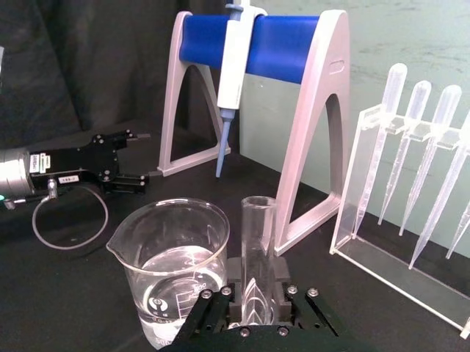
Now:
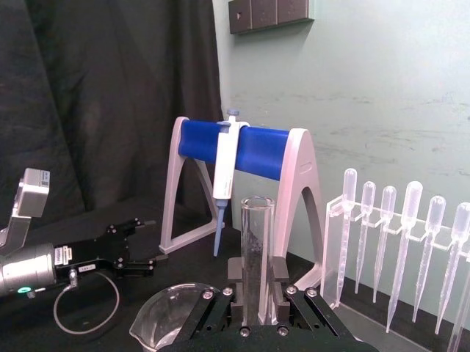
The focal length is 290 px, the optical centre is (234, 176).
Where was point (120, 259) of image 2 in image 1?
[107, 172]
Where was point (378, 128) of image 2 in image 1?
[421, 44]
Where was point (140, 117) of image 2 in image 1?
[139, 24]
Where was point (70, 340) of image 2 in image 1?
[57, 256]
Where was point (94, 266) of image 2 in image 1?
[77, 178]
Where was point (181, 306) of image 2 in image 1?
[172, 227]
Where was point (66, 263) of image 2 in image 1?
[43, 172]
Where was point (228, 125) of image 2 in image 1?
[240, 9]
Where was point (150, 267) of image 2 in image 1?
[142, 183]
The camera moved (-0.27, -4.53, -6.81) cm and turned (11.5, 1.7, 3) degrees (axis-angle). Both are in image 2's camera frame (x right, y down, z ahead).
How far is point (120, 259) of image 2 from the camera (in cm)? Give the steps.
In image 1: (107, 172)
Lens distortion: small
Without the rotation = (107, 172) rotated by (-11.5, -1.7, -3) degrees = (95, 238)
Parallax in x = 95 − 120 = -25 px
Pixels from centre = 95 − 234 = -139 px
Depth = (focal length × move right − pixels from centre × move ahead) / parallax = (290 × (-0.27) − (-139) × (-6.81)) / (-25) = (-78.3 − 946.59) / (-25) = -1024.89 / (-25) = 41.0 cm
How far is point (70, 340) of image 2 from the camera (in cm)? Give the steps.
In image 1: (57, 256)
Lens distortion: small
Without the rotation = (57, 256) rotated by (-11.5, -1.7, -3) degrees = (36, 336)
Parallax in x = 36 − 70 = -34 px
Pixels from centre = 36 − 234 = -198 px
Depth = (focal length × move right − pixels from centre × move ahead) / parallax = (290 × (-0.27) − (-198) × (-6.81)) / (-34) = (-78.3 − 1348.38) / (-34) = -1426.68 / (-34) = 42.0 cm
